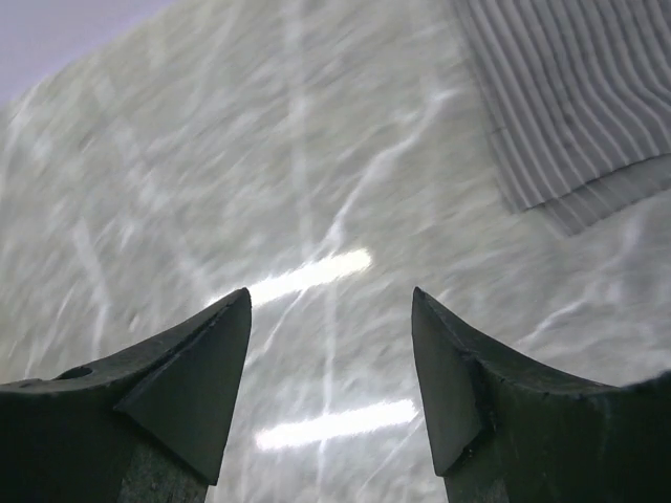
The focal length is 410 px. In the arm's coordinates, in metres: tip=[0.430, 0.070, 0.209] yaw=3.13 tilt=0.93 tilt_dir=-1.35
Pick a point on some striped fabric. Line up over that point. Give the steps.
Striped fabric: at (574, 72)
Where the gripper would land: (412, 275)
Gap right in the image ~ 0.120 m
Gap up in the image ~ 0.151 m
Image right, in the arm's axes = (cos(yaw), sin(yaw)) = (cos(3.13), sin(3.13)) = (-1.000, 0.012)
Image up, in the arm's axes = (-sin(yaw), cos(yaw)) = (-0.012, -1.000)
Move = gap right * image right + gap up * image up = 0.120 * (-1.000, 0.012) + 0.151 * (-0.012, -1.000) = (-0.122, -0.150) m
New position = tip + move = (0.430, 0.070) + (-0.122, -0.150) = (0.308, -0.080) m
Distance to move = sqrt((-0.122)**2 + (-0.150)**2) = 0.193 m
Lined up already (within 0.02 m)? 0.193 >= 0.02, so no
